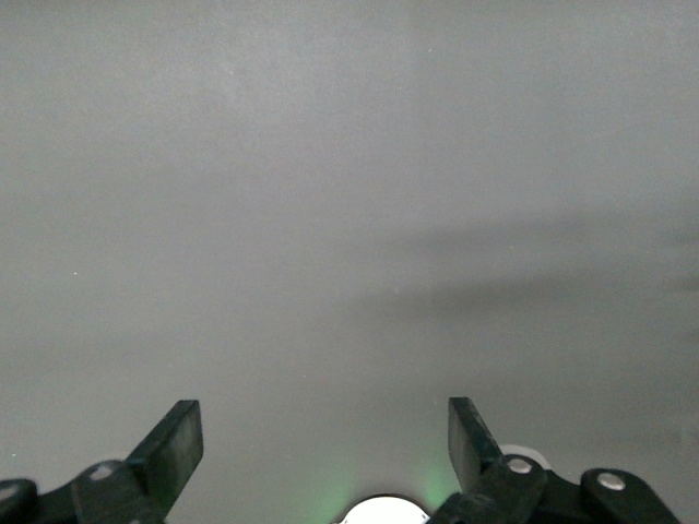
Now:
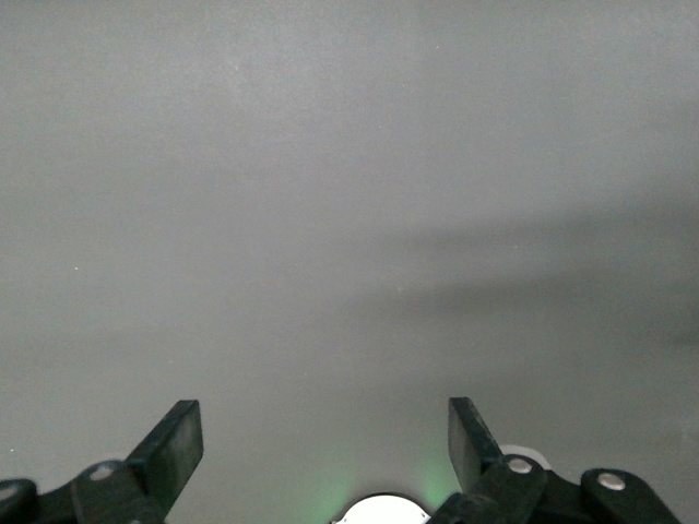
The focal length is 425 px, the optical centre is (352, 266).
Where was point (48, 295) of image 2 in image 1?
[48, 300]
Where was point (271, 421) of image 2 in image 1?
[271, 424]
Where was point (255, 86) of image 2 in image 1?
[249, 91]
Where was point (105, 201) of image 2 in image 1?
[103, 206]
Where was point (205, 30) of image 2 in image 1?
[200, 35]
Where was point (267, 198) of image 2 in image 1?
[263, 201]
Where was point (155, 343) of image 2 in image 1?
[155, 347]
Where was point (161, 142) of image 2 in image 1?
[157, 147]
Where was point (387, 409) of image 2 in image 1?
[386, 411]
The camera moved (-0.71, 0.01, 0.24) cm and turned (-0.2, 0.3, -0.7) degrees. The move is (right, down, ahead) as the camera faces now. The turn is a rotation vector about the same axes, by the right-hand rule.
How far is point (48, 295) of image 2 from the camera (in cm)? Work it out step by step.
Match in image 1: (48, 300)
Lens distortion: small
Corrected for the turn = (48, 300) rotated by (0.2, -0.3, 0.7) degrees = (44, 295)
Parallax in x = 44 - 48 = -4 px, too small to triangulate
Estimated depth ≈ 57.4 cm
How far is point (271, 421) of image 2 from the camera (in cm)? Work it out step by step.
Match in image 1: (271, 424)
Lens distortion: small
Corrected for the turn = (271, 424) rotated by (0.2, -0.3, 0.7) degrees = (267, 421)
Parallax in x = 267 - 271 = -4 px, too small to triangulate
Estimated depth ≈ 62.8 cm
